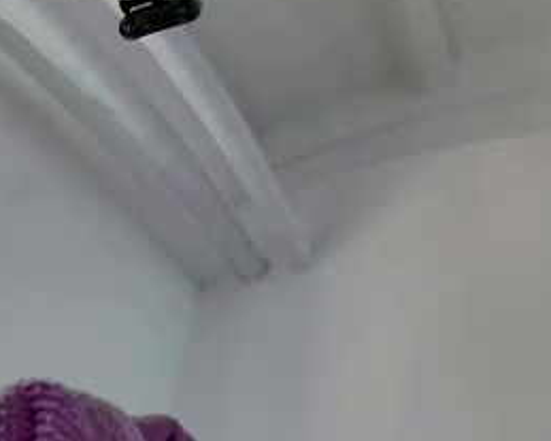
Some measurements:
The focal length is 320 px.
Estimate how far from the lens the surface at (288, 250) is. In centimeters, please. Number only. 114.7
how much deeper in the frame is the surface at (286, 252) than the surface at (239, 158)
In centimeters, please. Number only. 22.3
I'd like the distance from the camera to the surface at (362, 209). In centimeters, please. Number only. 128.5
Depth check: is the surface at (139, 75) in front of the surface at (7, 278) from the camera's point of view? no
